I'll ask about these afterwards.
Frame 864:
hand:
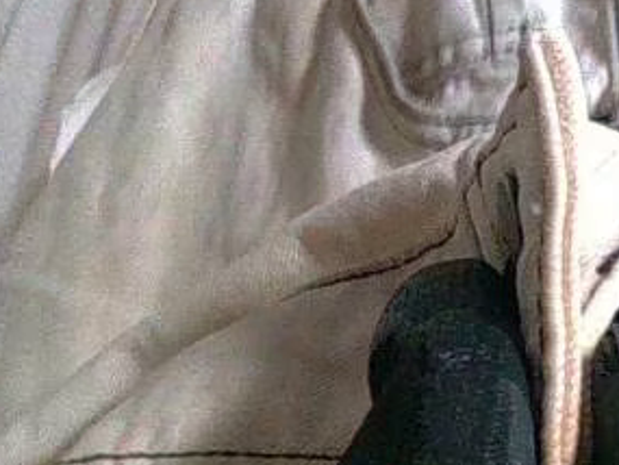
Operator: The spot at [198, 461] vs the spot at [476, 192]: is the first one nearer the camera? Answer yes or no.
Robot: No
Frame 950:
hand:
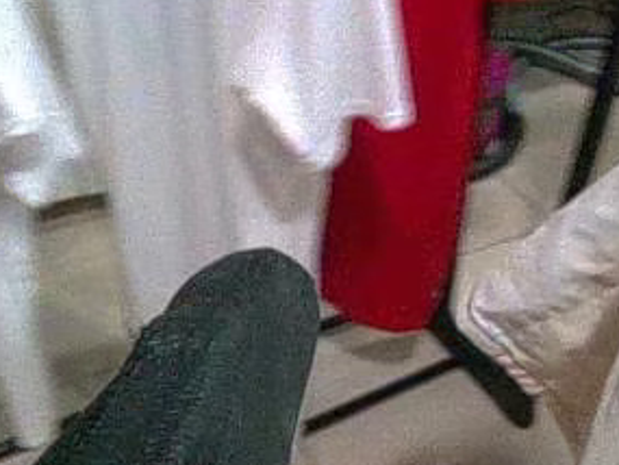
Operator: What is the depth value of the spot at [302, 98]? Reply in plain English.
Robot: I'd estimate 64cm.
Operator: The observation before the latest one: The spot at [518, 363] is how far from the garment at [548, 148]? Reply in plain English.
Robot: Somewhere around 2cm.
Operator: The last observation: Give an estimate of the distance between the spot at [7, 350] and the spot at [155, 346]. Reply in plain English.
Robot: I'd say 66cm.
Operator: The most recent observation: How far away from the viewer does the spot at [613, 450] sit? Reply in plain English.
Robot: Maybe 39cm.
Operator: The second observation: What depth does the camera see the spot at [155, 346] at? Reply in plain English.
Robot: It's roughly 8cm from the lens.
